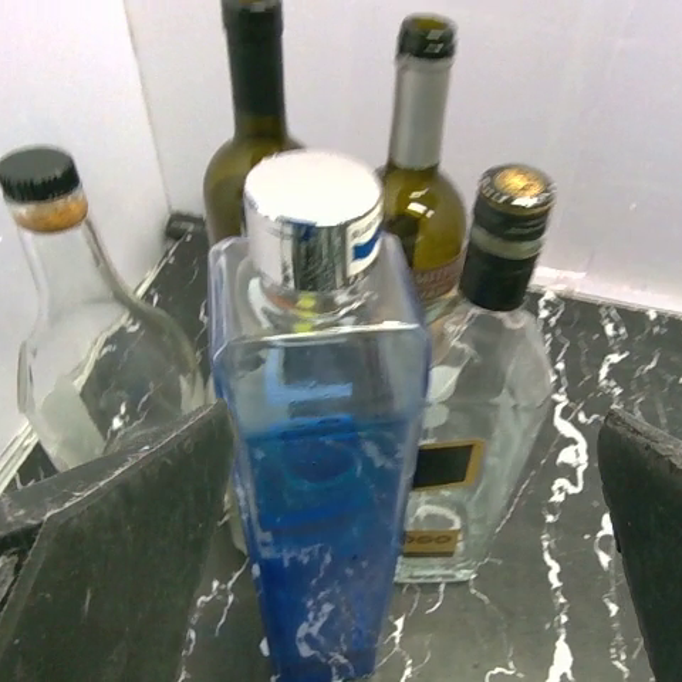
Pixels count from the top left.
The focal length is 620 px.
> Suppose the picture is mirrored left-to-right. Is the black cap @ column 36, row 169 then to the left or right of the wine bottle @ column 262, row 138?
right
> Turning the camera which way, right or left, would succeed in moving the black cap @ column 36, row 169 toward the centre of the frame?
left
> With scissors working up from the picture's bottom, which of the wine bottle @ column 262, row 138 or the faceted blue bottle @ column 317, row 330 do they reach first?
the faceted blue bottle
